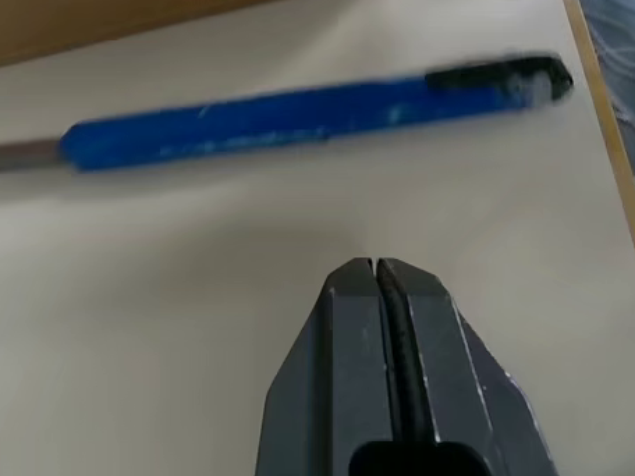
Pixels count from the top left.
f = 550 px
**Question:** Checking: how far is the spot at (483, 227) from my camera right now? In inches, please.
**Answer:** Close to 5.1 inches.

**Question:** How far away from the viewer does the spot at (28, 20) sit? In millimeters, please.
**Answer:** 159 millimeters, roughly.

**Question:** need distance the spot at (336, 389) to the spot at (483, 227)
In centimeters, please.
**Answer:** Around 8.1 centimeters.

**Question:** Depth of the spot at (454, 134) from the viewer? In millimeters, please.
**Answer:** Maybe 149 millimeters.

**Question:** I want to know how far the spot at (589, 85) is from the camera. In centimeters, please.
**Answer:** Depth: 15.9 centimeters.

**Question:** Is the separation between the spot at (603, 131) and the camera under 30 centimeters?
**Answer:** Yes.

